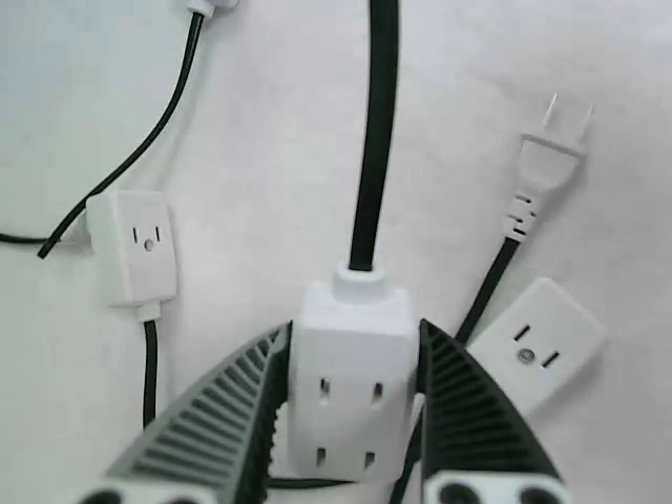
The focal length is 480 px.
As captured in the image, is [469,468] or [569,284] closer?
[469,468]

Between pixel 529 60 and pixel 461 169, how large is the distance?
0.041 metres

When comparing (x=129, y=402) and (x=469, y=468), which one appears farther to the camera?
(x=129, y=402)

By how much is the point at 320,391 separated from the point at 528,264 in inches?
3.59

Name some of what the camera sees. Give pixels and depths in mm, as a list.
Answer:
- single socket [138, 249]: 185 mm
- loose two-prong plug [549, 160]: 158 mm
- white two-socket outlet block [352, 393]: 110 mm

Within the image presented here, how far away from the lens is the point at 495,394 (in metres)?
0.097

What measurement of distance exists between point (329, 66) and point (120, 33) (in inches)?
3.40

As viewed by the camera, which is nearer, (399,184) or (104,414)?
(399,184)

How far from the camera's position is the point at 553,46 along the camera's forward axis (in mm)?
156

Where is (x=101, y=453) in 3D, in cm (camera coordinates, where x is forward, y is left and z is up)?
(20.9, 9.8, -9.0)

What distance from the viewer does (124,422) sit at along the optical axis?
0.673ft

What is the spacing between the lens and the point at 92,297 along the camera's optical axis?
204 millimetres

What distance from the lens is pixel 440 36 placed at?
6.45 inches

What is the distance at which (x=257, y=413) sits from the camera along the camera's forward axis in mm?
94

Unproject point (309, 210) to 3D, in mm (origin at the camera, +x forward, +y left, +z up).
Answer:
(179, 6, 13)

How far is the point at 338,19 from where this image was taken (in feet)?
0.563

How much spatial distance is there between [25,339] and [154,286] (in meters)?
0.076

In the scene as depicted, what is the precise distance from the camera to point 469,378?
0.102m
